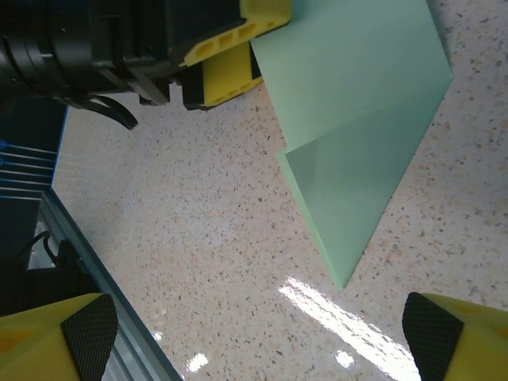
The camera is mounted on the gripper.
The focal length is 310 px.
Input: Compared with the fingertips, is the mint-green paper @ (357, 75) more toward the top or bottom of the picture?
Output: top
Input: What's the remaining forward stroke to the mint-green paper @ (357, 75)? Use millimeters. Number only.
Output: 115
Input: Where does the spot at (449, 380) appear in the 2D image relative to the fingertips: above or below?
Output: below
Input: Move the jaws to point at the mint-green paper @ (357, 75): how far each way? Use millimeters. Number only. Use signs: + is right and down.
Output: 55, -55
